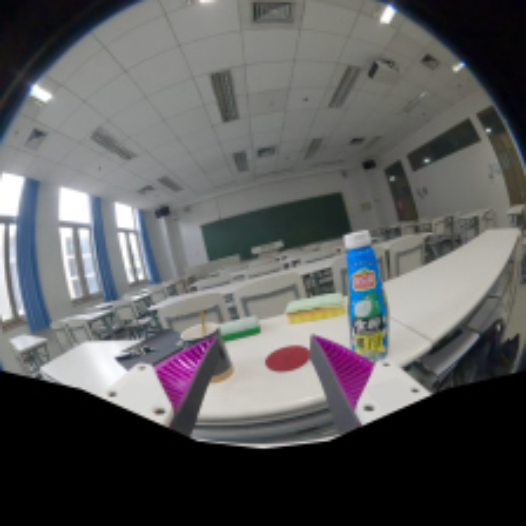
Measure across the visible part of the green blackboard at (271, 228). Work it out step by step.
Real size ~ 448.4 cm
Opposite edges: (204, 243), (347, 213)
Size in pixels = sqrt((347 - 204)**2 + (243 - 213)**2) = 146 px
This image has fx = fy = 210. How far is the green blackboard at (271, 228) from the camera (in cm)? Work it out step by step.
Depth = focal length * real size / size in pixels = 210 * 448.4 / 146 = 645.0 cm
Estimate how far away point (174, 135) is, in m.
2.39
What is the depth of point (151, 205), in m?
5.18
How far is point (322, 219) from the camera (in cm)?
590.1
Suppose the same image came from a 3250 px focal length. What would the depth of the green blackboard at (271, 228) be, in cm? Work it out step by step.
Depth = focal length * real size / size in pixels = 3250 * 448.4 / 146 = 9981.5 cm
